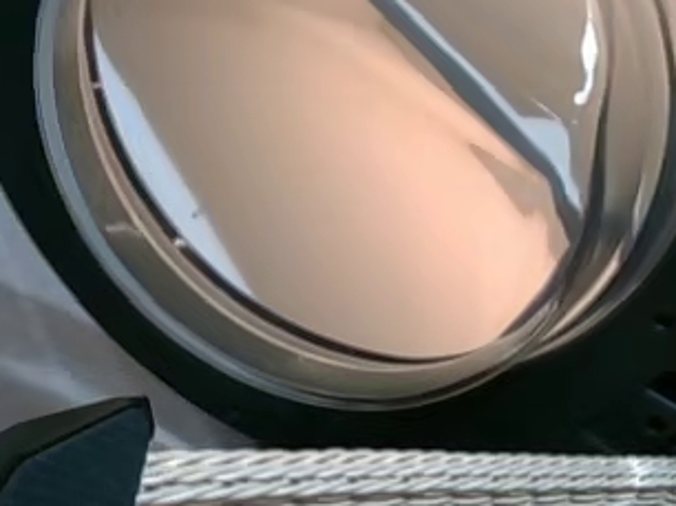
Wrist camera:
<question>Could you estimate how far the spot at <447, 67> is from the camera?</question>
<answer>~36.3 cm</answer>
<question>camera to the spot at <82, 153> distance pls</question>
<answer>~39.4 cm</answer>
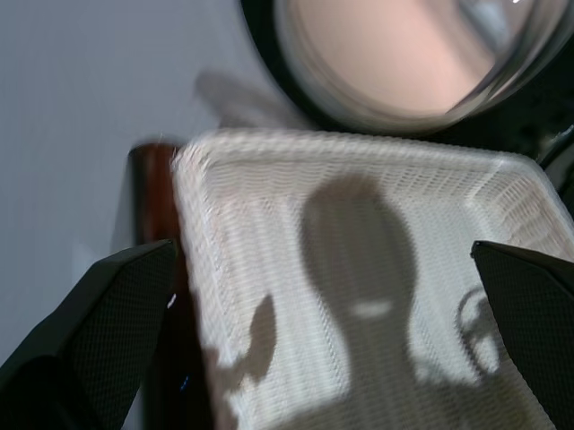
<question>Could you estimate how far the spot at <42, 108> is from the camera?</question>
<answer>~30.5 cm</answer>
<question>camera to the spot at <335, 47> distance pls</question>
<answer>~39.8 cm</answer>
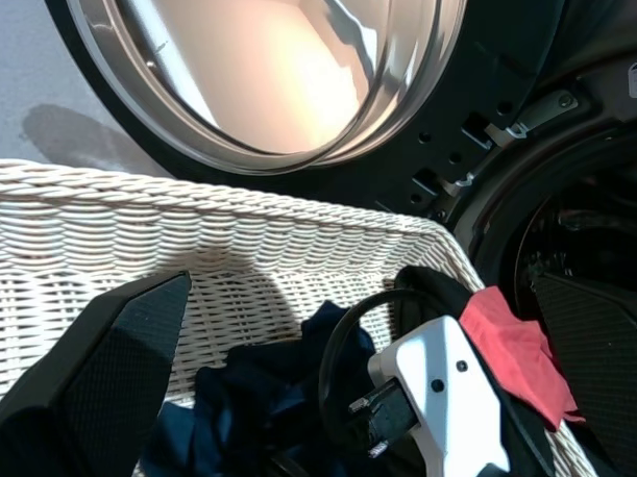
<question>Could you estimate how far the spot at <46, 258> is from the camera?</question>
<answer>~21.4 cm</answer>
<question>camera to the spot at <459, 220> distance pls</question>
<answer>~42.2 cm</answer>
